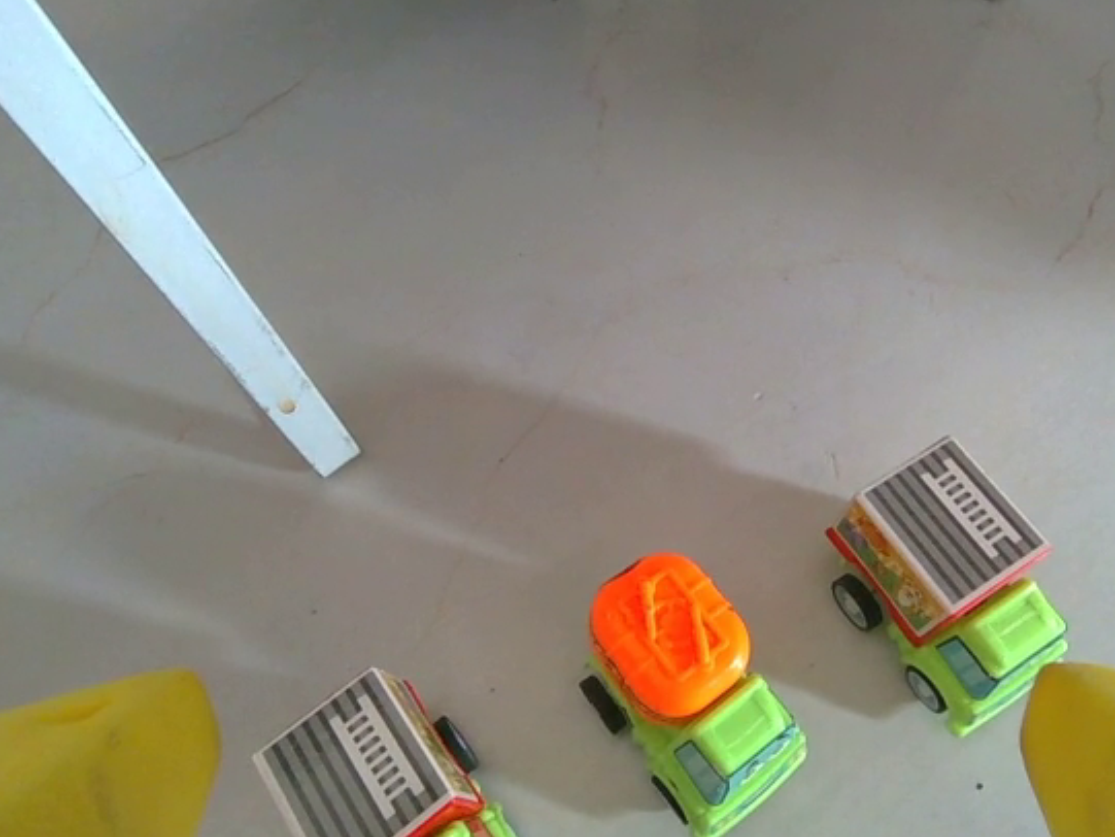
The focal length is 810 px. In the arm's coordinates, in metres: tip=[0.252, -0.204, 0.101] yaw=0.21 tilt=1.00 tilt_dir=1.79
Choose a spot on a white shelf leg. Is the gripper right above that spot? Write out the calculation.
White shelf leg: at (149, 221)
Going straight down, the gripper lands at: (628, 797)
Offset right in the image ≈ -0.075 m
Offset up in the image ≈ 0.075 m
Image right, in the arm's axes = (cos(yaw), sin(yaw)) = (cos(0.21), sin(0.21)) = (0.978, 0.208)
Image up, in the arm's axes = (-sin(yaw), cos(yaw)) = (-0.208, 0.978)
Move = offset right * image right + offset up * image up = -0.075 * (0.978, 0.208) + 0.075 * (-0.208, 0.978) = (-0.089, 0.058) m
Target = tip + move = (0.252, -0.204) + (-0.089, 0.058) = (0.163, -0.146) m
Length of the move = sqrt((-0.089)^2 + 0.058^2) = 0.106 m
Lined up (within 0.02 m)? 0.106 >= 0.02, so no
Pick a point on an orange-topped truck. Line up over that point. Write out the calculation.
Orange-topped truck: at (689, 689)
Going straight down, the gripper lands at: (628, 797)
Offset right in the image ≈ 0.012 m
Offset up in the image ≈ 0.014 m
Image right, in the arm's axes = (cos(yaw), sin(yaw)) = (cos(0.21), sin(0.21)) = (0.978, 0.208)
Image up, in the arm's axes = (-sin(yaw), cos(yaw)) = (-0.208, 0.978)
Move = offset right * image right + offset up * image up = 0.012 * (0.978, 0.208) + 0.014 * (-0.208, 0.978) = (0.009, 0.016) m
Target = tip + move = (0.252, -0.204) + (0.009, 0.016) = (0.261, -0.188) m
Length of the move = sqrt(0.009^2 + 0.016^2) = 0.018 m
Lined up before the move (within 0.02 m)? 0.018 < 0.02, so yes
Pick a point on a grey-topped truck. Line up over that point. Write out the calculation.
Grey-topped truck: at (949, 572)
Going straight down, the gripper lands at: (628, 797)
Offset right in the image ≈ 0.062 m
Offset up in the image ≈ 0.034 m
Image right, in the arm's axes = (cos(yaw), sin(yaw)) = (cos(0.21), sin(0.21)) = (0.978, 0.208)
Image up, in the arm's axes = (-sin(yaw), cos(yaw)) = (-0.208, 0.978)
Move = offset right * image right + offset up * image up = 0.062 * (0.978, 0.208) + 0.034 * (-0.208, 0.978) = (0.054, 0.046) m
Target = tip + move = (0.252, -0.204) + (0.054, 0.046) = (0.306, -0.158) m
Length of the move = sqrt(0.054^2 + 0.046^2) = 0.071 m
Lined up before the move (within 0.02 m)? 0.071 >= 0.02, so no
